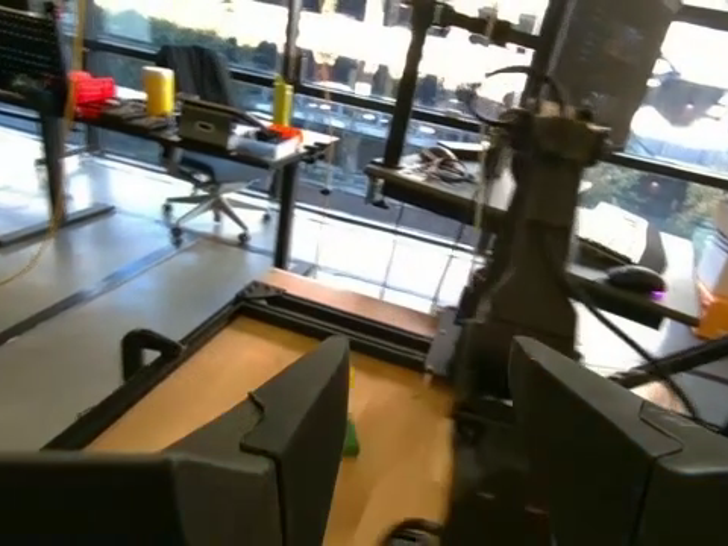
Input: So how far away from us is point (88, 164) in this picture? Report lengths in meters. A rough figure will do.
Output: Roughly 3.89 meters.
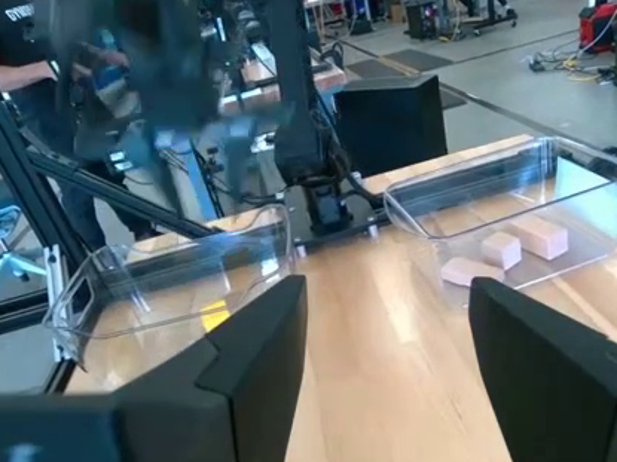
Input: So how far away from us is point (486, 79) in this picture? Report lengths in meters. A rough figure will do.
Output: Roughly 4.19 meters.
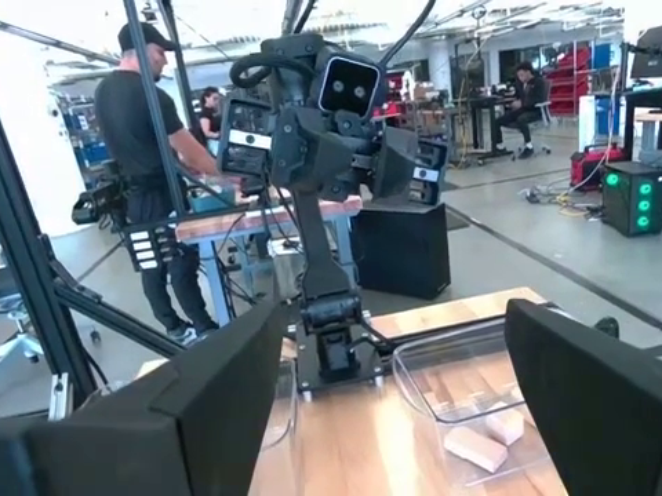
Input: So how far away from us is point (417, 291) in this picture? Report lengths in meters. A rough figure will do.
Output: Roughly 2.63 meters.
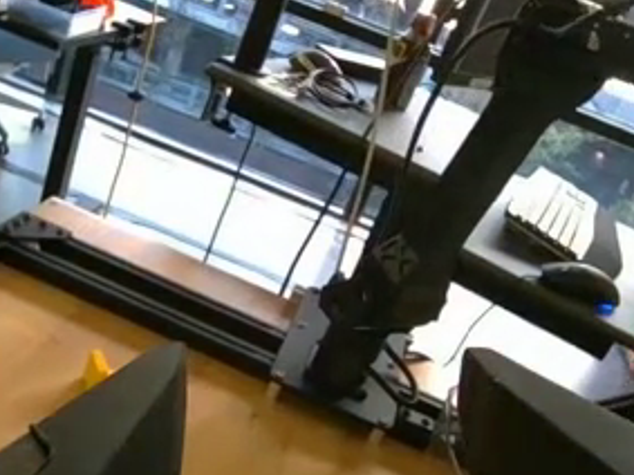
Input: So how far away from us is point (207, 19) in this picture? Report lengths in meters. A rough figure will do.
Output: Roughly 3.32 meters.
